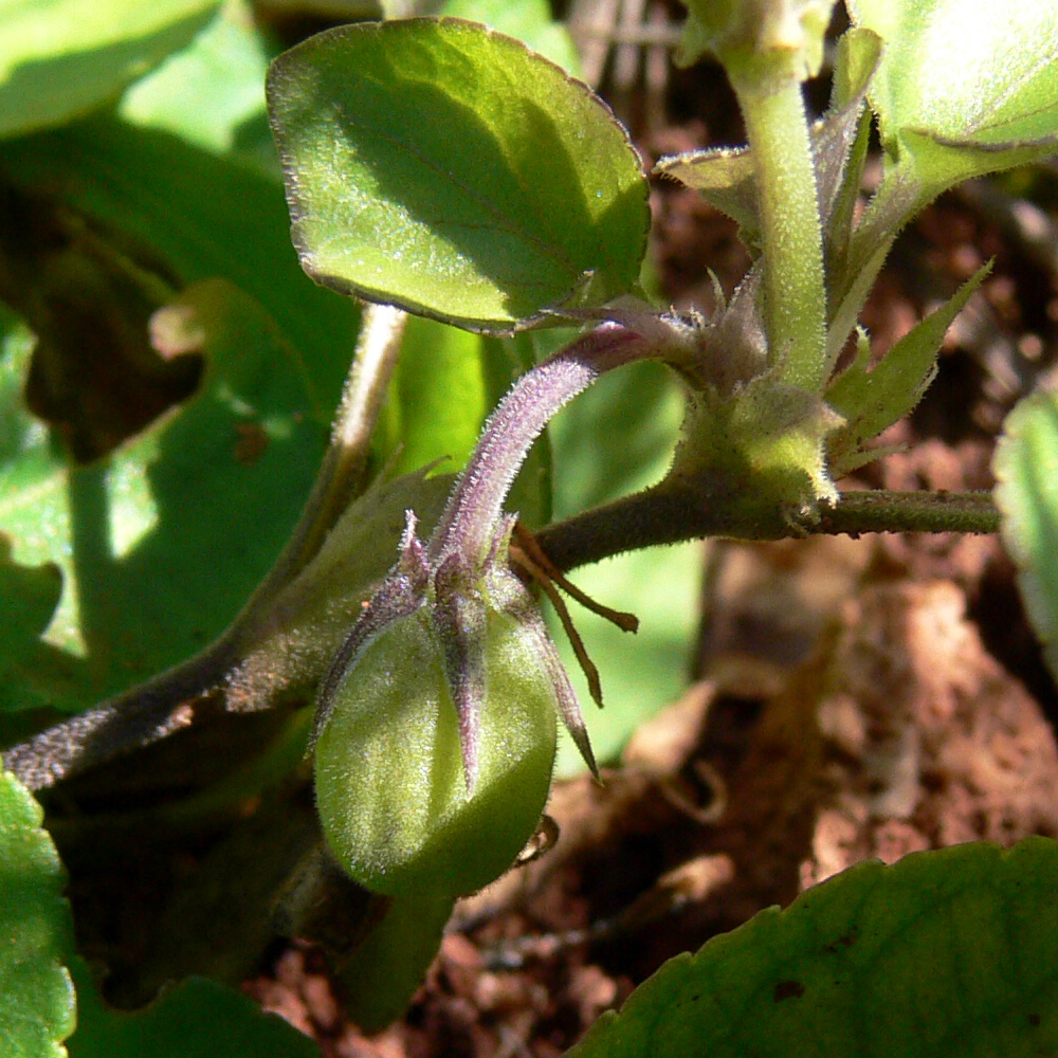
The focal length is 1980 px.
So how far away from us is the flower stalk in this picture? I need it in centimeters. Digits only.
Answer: 4.7
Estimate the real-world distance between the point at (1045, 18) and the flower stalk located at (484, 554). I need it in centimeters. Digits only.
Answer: 2.1
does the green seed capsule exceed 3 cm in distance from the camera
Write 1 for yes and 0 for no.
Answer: 1
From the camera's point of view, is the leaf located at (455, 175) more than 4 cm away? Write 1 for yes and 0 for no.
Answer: 1
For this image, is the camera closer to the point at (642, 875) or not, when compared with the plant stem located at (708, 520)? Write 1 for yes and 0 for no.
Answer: 0
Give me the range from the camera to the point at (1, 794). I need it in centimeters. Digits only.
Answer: 5.0
